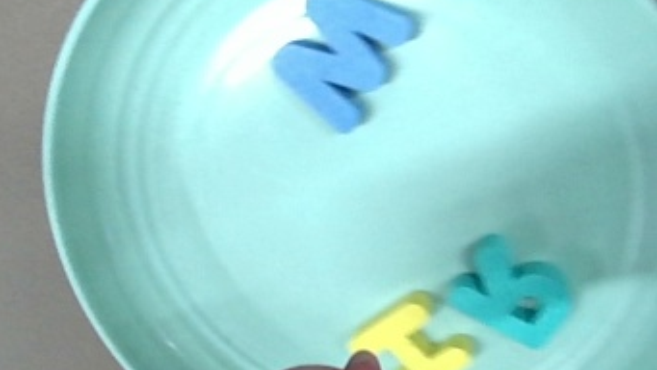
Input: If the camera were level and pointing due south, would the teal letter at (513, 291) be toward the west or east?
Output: west
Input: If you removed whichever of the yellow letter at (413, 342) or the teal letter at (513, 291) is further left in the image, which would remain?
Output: the teal letter
